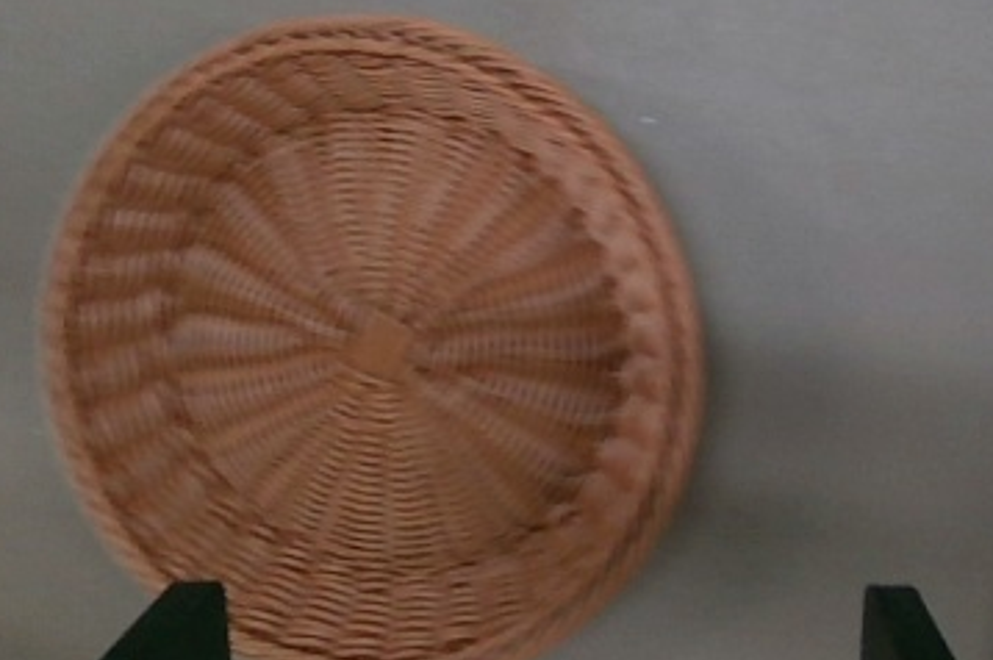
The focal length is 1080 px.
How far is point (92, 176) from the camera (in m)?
0.463
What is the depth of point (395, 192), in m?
0.491
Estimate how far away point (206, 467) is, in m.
0.514
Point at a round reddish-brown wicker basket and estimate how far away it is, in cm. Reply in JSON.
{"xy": [370, 328], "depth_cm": 49.8}
